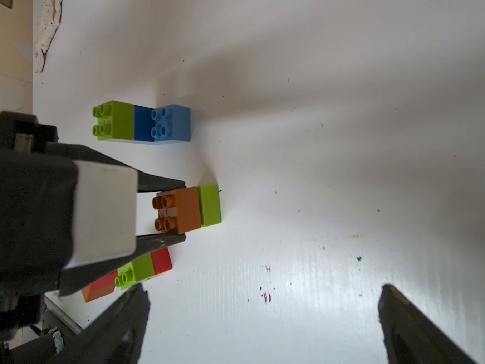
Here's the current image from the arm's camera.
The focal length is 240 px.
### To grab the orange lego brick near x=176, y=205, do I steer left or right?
left

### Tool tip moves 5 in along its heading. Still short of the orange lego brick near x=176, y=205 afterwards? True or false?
False.

